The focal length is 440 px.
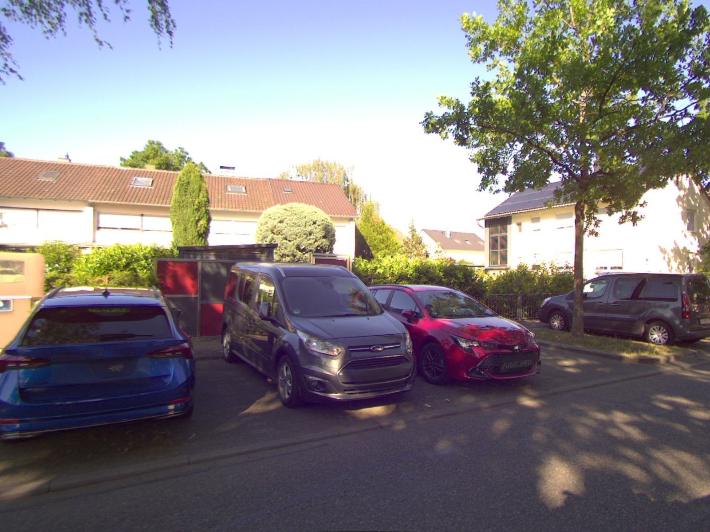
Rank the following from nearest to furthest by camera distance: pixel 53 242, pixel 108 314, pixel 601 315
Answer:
pixel 108 314
pixel 601 315
pixel 53 242

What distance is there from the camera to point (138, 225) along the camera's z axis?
2524cm

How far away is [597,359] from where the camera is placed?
8339mm

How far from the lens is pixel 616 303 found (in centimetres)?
1130

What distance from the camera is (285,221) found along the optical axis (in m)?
18.6

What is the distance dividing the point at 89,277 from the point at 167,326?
21.4 ft

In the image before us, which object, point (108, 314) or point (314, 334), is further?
point (108, 314)

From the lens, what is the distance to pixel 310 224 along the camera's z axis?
18.8 metres

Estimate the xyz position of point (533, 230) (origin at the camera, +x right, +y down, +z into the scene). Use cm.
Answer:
(1305, -247, 3169)

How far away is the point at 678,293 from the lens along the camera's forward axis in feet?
33.5

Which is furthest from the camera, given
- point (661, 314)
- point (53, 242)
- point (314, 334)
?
point (53, 242)

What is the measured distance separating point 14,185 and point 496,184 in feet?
80.1

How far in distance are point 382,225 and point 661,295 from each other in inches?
968

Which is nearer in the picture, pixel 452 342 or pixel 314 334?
pixel 314 334

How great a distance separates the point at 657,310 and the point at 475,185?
220 inches

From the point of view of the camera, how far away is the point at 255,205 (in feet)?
87.2

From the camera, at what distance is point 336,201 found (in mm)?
29422

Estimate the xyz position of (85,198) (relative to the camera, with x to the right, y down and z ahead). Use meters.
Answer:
(-14.70, -3.55, 24.28)

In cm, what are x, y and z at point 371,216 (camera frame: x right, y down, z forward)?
(135, -378, 3475)

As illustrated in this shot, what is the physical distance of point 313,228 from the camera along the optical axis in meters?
18.9

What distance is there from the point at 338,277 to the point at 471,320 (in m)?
2.13

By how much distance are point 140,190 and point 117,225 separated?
2.27 metres
